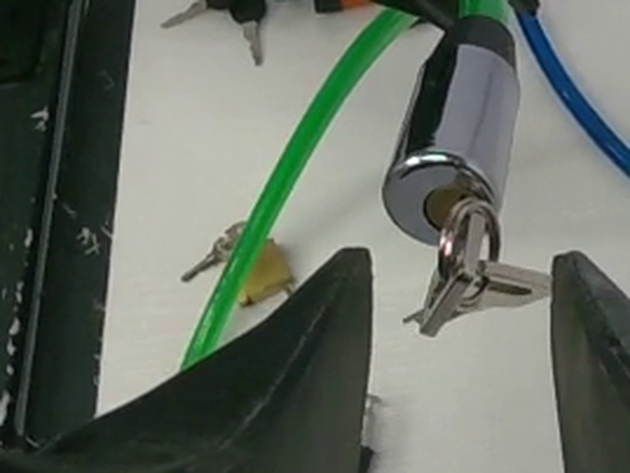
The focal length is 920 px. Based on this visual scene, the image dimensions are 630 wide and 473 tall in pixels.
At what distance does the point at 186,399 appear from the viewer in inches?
3.57

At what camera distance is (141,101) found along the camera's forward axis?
55.4cm

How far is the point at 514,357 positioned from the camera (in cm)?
45.4

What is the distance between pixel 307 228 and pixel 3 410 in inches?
6.82

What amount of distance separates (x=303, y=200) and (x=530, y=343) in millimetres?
145

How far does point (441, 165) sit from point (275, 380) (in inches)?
2.81

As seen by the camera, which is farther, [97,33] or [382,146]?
[97,33]

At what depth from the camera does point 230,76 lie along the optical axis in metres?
0.551

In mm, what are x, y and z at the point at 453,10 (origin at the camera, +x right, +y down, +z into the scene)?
(40, -66, 262)

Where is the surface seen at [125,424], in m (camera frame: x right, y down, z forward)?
(-0.016, 0.016, 0.084)

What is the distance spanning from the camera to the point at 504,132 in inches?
6.74

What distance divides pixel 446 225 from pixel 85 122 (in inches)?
17.28

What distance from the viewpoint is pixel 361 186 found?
19.95 inches

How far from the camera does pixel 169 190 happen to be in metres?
0.525

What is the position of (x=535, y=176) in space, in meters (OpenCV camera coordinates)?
(0.121, -0.033, 0.492)

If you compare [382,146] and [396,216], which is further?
[382,146]

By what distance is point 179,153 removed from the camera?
535mm

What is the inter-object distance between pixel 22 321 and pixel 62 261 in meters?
0.038

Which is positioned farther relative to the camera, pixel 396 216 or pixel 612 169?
pixel 612 169

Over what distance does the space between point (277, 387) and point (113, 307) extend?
0.421 meters

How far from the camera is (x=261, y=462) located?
0.250ft

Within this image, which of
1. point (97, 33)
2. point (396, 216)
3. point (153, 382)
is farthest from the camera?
point (97, 33)

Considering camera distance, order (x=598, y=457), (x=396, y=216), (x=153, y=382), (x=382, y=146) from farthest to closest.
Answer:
(x=382, y=146) > (x=153, y=382) > (x=396, y=216) > (x=598, y=457)
